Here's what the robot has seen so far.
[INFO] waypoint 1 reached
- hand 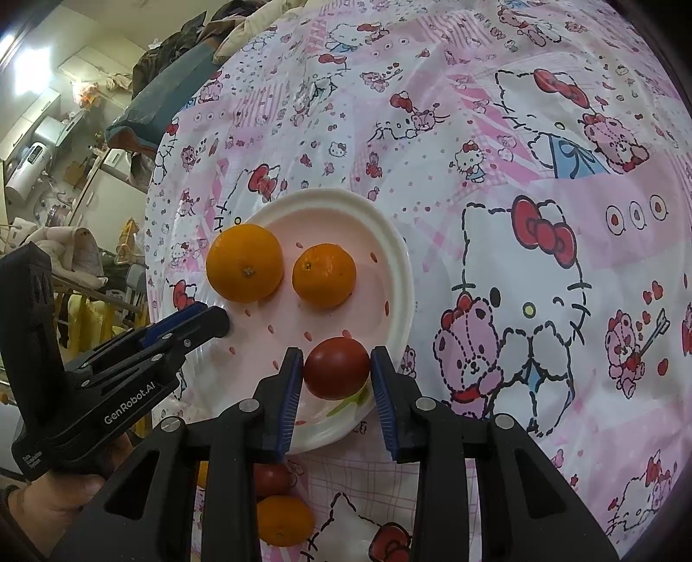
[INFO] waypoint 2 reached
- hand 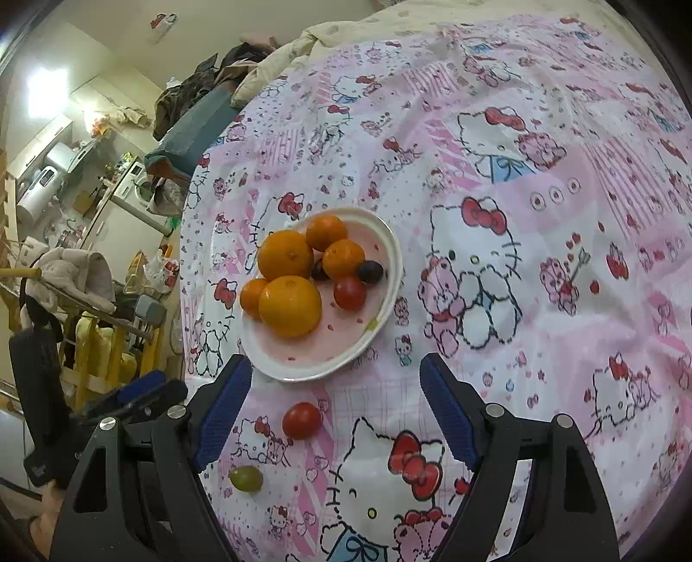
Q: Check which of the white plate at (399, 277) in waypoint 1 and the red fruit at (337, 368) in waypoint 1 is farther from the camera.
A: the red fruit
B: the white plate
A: B: the white plate
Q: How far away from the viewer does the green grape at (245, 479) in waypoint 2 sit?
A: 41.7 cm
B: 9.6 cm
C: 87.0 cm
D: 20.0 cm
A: D: 20.0 cm
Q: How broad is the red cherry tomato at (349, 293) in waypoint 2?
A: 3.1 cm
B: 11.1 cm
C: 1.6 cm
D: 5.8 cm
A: A: 3.1 cm
